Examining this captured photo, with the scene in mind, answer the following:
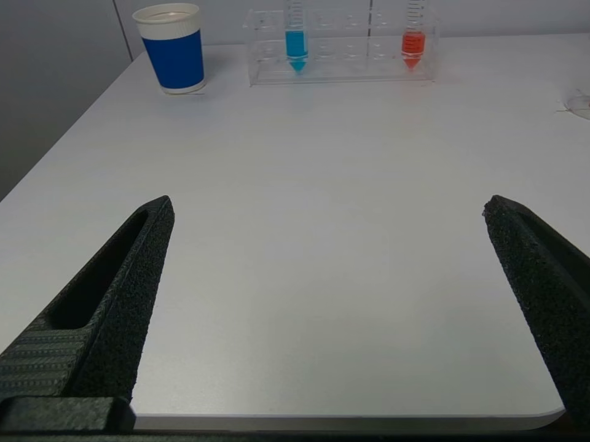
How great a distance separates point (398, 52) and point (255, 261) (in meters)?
0.37

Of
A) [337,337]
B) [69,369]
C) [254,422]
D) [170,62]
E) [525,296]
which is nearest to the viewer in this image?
[69,369]

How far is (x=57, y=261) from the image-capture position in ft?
0.97

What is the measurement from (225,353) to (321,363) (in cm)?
5.6

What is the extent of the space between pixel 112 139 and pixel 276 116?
0.596ft

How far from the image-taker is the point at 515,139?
1.282 ft

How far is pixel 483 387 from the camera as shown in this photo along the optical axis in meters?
0.21

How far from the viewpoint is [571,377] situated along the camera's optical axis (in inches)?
3.18

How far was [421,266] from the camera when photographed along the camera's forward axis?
272 mm

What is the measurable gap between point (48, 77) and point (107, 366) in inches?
32.02

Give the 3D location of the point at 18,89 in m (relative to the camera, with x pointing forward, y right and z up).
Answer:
(0.734, -0.514, 0.244)

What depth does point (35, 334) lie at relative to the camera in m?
0.07

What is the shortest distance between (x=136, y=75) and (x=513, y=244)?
0.60m

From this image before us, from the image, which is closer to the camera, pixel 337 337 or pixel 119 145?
pixel 337 337

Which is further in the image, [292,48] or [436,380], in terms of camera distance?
[292,48]

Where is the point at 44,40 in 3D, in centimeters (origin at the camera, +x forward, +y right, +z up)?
(67.2, -42.7, 30.9)

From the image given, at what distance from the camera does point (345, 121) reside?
1.427ft

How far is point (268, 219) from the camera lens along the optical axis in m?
0.32

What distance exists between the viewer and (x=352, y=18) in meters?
0.64

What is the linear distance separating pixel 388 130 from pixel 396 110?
0.05m

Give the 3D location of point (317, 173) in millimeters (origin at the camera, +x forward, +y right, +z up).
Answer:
(363, 21, 44)

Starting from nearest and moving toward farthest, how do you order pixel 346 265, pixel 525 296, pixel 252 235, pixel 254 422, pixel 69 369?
1. pixel 69 369
2. pixel 525 296
3. pixel 254 422
4. pixel 346 265
5. pixel 252 235
